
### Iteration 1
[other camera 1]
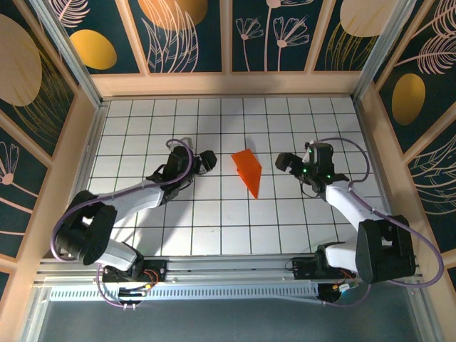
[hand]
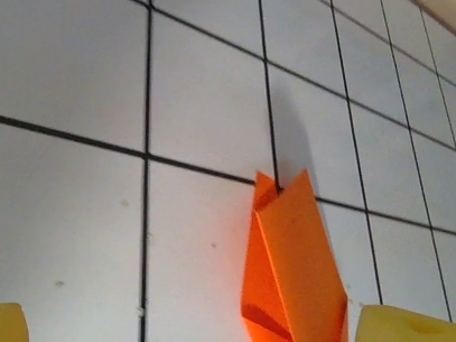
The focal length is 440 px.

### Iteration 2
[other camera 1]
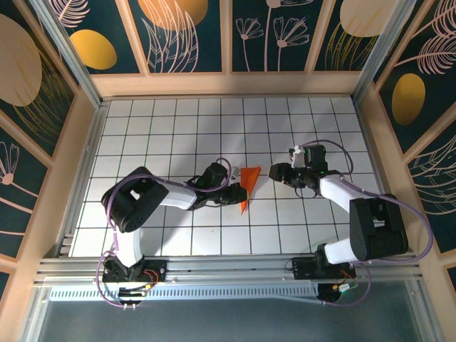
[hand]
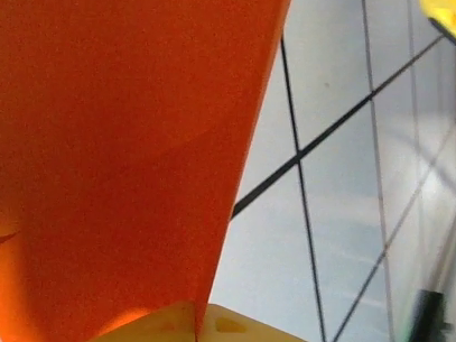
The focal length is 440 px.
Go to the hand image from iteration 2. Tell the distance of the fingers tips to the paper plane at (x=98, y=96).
5.3 cm

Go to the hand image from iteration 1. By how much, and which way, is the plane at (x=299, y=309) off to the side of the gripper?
right 5.9 cm

